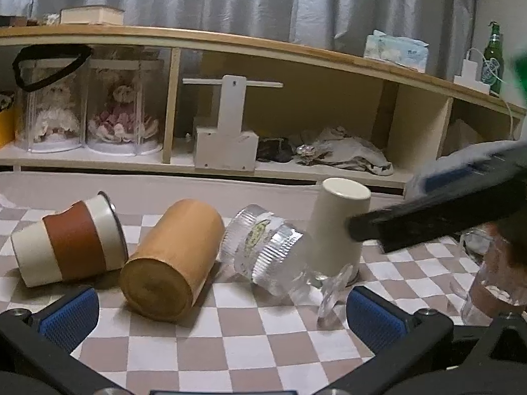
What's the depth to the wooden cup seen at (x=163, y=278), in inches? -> The camera is 11.8 inches from the wooden cup seen at (x=163, y=278).
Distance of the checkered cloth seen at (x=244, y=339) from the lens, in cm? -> It's roughly 31.0 centimeters from the lens.
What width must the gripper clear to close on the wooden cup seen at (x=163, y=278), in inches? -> Approximately 2.5 inches.
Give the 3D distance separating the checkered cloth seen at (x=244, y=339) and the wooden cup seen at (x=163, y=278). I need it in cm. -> Estimated: 8.8 centimeters.
